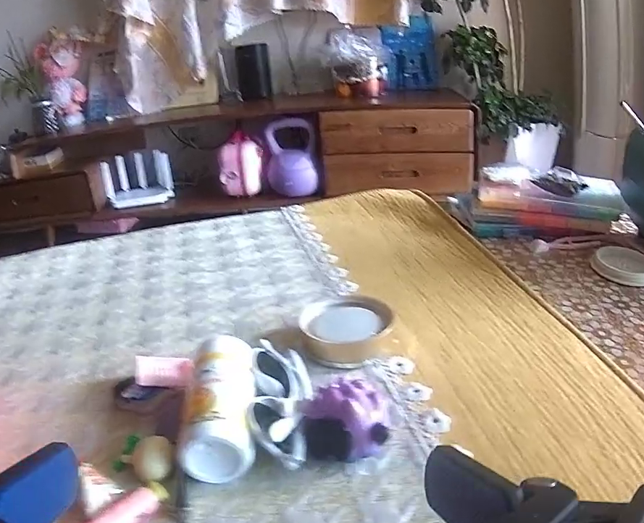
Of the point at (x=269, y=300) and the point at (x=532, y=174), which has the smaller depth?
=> the point at (x=269, y=300)
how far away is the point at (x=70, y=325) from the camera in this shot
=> ~49.8 cm
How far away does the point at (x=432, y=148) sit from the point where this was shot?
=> ~172.8 cm
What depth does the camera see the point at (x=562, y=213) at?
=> ~61.7 cm
